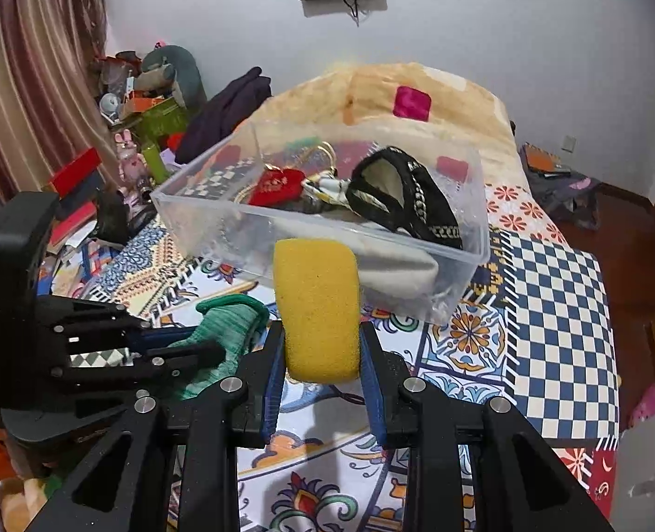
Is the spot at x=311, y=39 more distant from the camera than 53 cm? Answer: yes
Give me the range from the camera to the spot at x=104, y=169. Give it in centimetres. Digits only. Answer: 133.1
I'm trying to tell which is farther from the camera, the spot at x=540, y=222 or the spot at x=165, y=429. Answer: spot at x=540, y=222
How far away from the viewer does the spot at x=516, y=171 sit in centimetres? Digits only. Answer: 46.9
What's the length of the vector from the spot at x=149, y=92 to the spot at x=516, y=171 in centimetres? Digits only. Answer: 194.5
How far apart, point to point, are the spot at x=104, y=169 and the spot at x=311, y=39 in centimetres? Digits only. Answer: 145.2
